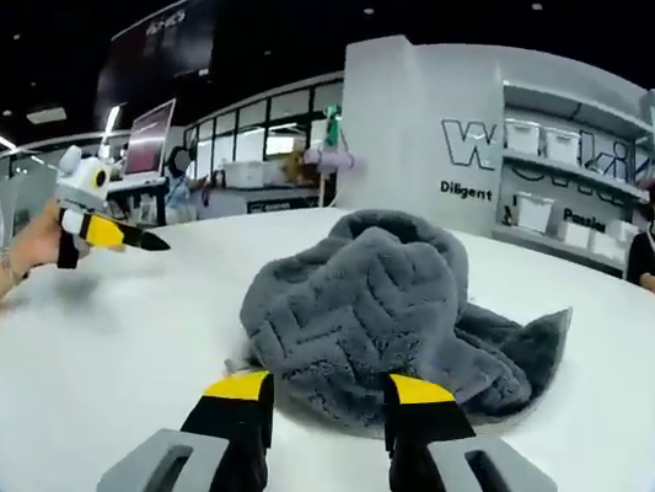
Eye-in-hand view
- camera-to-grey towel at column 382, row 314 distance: 0.140 m
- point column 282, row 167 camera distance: 2.791 m
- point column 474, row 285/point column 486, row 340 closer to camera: Point column 486, row 340
